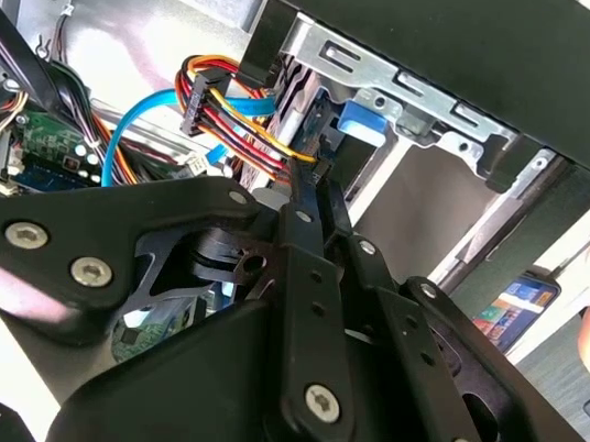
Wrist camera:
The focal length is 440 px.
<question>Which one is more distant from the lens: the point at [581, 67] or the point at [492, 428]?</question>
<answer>The point at [581, 67]</answer>
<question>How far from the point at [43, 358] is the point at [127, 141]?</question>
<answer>Approx. 27.4cm</answer>
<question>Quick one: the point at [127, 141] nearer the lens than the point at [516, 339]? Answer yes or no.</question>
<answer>Yes</answer>
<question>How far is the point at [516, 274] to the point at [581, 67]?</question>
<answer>Approx. 7.7cm</answer>
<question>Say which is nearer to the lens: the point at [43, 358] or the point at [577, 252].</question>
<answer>The point at [43, 358]</answer>
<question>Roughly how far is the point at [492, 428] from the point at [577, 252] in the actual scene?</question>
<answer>Approx. 36.0cm</answer>
